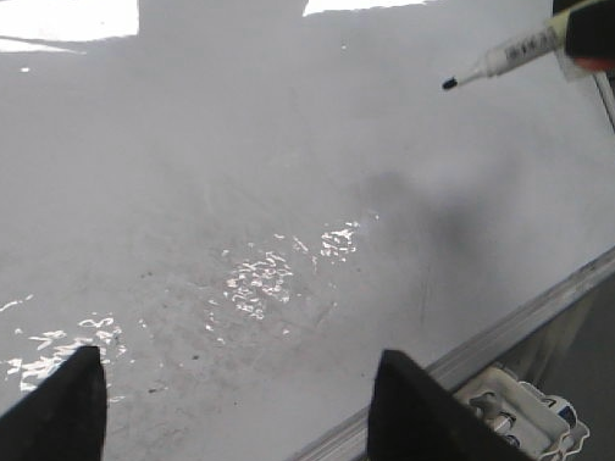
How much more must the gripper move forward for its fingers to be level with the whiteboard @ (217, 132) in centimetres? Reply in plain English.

The remaining forward travel before the fingers are even with the whiteboard @ (217, 132) is 21.1 cm.

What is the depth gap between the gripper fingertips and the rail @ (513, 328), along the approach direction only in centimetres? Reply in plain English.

In the gripper's forward direction, the gap from the tips to the rail @ (513, 328) measures 26.3 cm.

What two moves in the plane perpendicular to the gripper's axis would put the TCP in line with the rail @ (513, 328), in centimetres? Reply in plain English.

In gripper coordinates, pointing the fingers straight at the rail @ (513, 328) calls for a shift of 18.8 cm right and 14.5 cm down.

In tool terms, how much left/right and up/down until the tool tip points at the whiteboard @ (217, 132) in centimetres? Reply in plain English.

To center the whiteboard @ (217, 132) on the tool axis, the gripper moves 1.0 cm left and 0.4 cm up.

